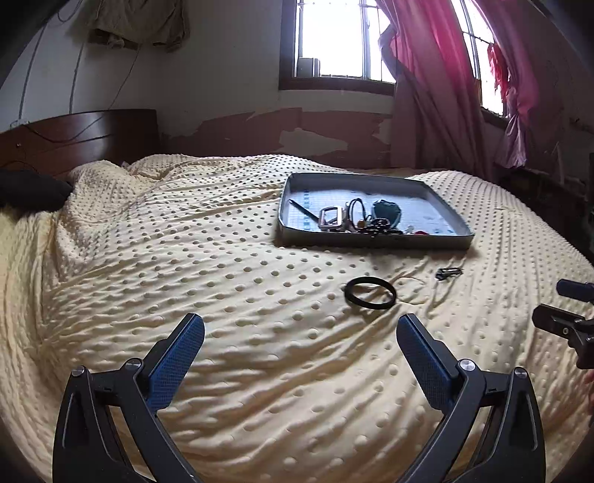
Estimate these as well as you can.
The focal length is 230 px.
whether the spot at pixel x=126, y=249 is farther from the viewer than the spot at pixel x=292, y=138
(Y/N)
Answer: N
the depth at the spot at pixel x=244, y=234, in inches? Roughly is fine. Digits only.
Answer: 14
Estimate the distance from the camera to the spot at pixel x=310, y=303. Use inches. Roughly is fine. Digits only.
Answer: 8
How far from the camera would you say the spot at pixel x=269, y=161 is, in inches? Roughly is fine. Digits only.
Answer: 27
What's the distance from my viewpoint to the spot at pixel x=214, y=180, in inches? Roughly is fine. Digits only.
Answer: 22
Q: distance between the spot at pixel x=126, y=249 and the spot at pixel x=214, y=180, in inches? Roughly is fine. Digits only.
Answer: 14
From the viewpoint of this shot, is the spot at pixel x=480, y=211 under 30 inches away? (Y/N)
Answer: Y
